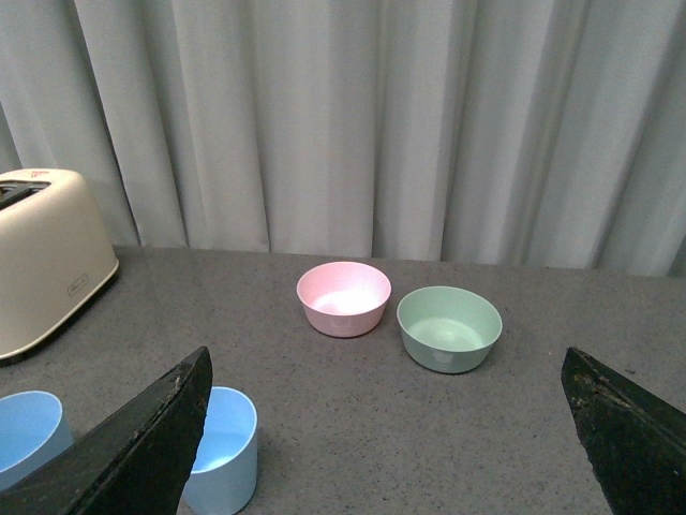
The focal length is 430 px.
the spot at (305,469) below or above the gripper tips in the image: Below
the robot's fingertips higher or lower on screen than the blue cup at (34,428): Higher
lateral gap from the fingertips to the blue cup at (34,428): Left 269 millimetres
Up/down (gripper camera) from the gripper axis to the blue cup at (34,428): Down
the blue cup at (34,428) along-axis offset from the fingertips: 161 millimetres
